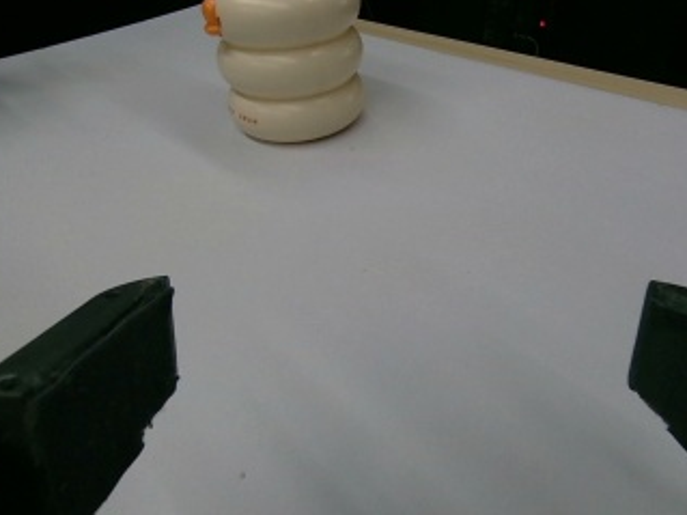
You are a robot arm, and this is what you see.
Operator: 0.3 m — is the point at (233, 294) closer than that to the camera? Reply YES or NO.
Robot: YES
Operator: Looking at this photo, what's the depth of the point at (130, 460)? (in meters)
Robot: roughly 0.075 m
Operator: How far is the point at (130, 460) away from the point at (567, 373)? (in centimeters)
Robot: roughly 16.3 cm
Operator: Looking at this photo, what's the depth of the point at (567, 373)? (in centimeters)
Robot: roughly 18.2 cm
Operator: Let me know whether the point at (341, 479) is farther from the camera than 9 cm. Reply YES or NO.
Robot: YES
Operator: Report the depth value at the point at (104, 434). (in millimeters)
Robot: roughly 68 mm
